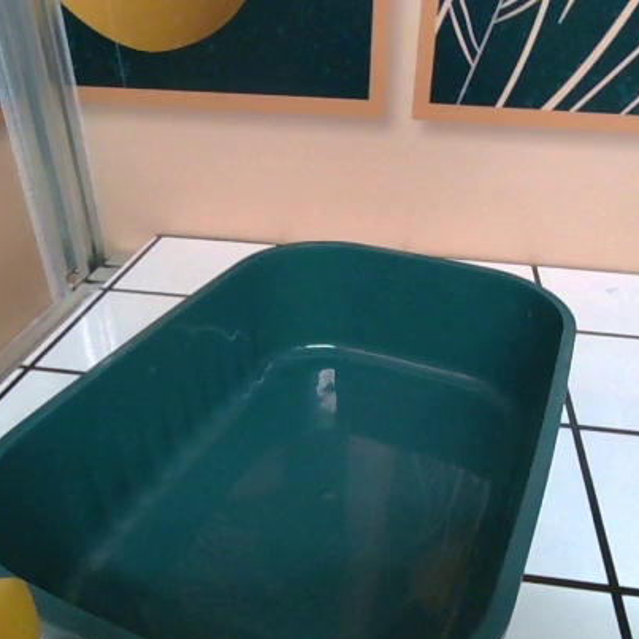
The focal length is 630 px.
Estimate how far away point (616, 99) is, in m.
0.409
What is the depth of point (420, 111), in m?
0.432
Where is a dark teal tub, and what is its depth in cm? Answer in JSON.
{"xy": [267, 522], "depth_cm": 25.8}
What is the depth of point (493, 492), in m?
0.274
